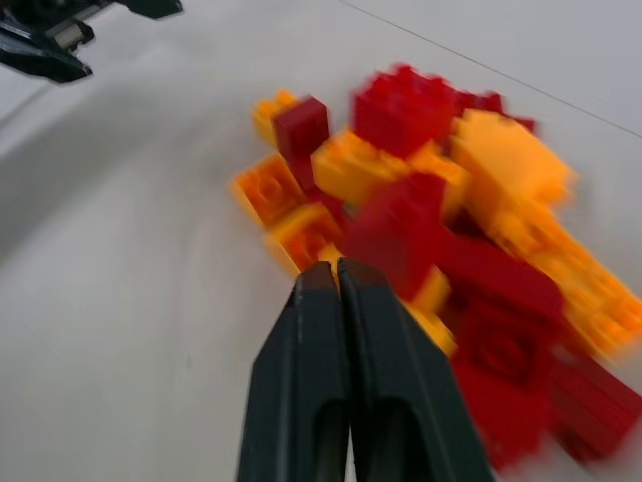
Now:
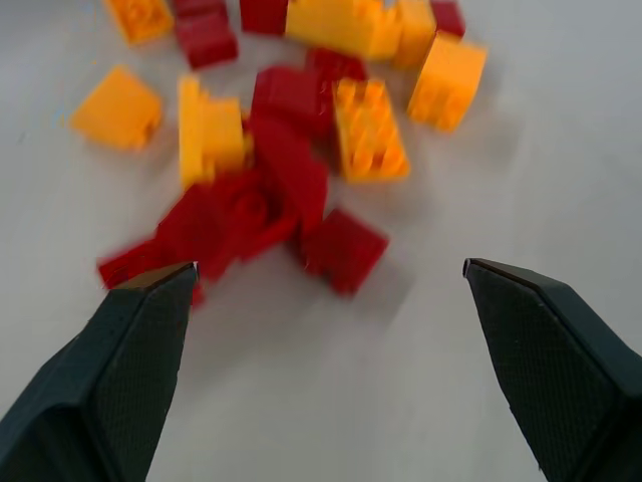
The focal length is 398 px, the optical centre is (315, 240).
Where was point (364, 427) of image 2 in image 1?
out of view
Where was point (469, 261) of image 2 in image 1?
on the gripper
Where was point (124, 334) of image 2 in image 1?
on the gripper
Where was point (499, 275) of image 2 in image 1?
on the gripper
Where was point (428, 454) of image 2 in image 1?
out of view
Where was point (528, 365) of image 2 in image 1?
on the gripper
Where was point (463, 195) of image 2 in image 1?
out of view
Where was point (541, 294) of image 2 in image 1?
on the gripper
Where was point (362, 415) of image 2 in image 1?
out of view
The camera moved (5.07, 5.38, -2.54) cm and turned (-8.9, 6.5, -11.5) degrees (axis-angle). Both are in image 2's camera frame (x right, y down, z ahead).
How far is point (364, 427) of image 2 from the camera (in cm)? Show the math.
Match in image 1: out of view, so can't triangulate
Estimated depth: about 15.0 cm
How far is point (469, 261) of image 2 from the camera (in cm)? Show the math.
Match in image 1: it moves with the camera, so can't triangulate
Estimated depth: about 10.3 cm
